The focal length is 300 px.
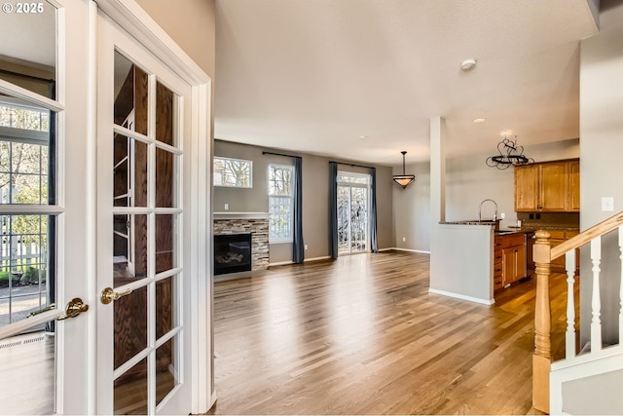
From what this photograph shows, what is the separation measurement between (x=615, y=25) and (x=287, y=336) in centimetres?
378

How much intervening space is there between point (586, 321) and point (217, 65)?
3.82 metres

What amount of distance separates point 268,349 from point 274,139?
14.0 feet

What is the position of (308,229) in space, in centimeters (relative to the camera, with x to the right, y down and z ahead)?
(-9, 54, 759)

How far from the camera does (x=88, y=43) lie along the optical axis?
1.08 metres

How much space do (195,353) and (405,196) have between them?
855 centimetres

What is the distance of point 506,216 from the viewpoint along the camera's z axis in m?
7.02

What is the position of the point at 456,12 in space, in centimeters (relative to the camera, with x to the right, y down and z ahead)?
(101, -137, 208)

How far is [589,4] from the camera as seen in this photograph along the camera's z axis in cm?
205

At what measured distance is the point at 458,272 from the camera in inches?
172

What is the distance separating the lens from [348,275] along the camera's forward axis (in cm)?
589

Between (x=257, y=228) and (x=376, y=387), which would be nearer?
(x=376, y=387)

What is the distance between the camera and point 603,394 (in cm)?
171

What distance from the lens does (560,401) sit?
1826 millimetres

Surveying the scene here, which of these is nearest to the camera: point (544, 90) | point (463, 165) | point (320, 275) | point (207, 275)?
point (207, 275)

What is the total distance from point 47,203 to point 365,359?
2.42 m

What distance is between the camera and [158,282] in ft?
5.04

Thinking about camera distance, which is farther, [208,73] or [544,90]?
[544,90]

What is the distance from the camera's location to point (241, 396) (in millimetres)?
2033

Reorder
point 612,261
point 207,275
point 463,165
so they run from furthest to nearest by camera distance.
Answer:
1. point 463,165
2. point 612,261
3. point 207,275

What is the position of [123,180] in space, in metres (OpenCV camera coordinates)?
(-0.83, -0.12, 1.31)

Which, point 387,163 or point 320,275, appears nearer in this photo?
point 320,275

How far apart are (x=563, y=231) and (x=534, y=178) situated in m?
1.17
